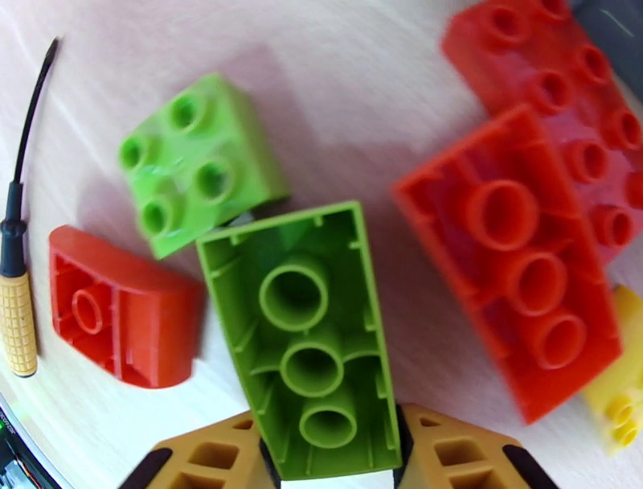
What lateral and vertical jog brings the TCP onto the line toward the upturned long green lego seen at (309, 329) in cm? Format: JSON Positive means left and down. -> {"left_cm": 0.7, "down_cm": -3.9}
